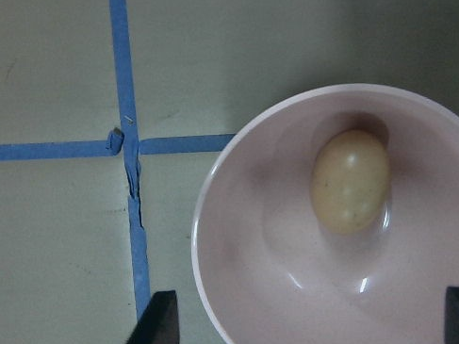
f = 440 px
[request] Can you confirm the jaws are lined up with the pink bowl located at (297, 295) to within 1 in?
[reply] No.
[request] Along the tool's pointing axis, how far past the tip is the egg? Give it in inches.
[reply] 2.8
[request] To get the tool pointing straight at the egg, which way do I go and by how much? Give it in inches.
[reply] right: 1.1, then up: 1.4
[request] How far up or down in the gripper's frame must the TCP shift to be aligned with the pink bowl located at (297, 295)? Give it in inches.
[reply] down: 1.6
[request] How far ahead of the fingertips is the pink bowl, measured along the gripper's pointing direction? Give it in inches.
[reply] 3.5
